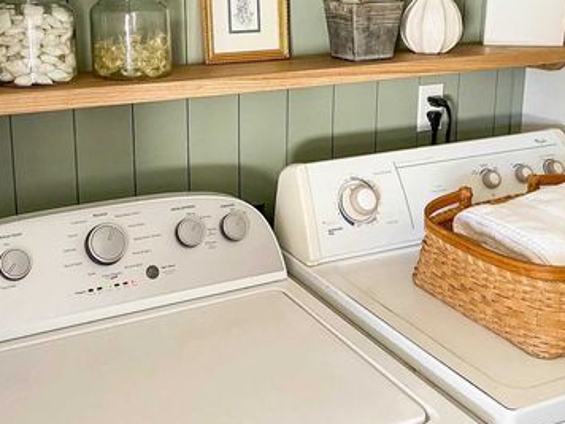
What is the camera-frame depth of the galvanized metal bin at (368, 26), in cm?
148.9
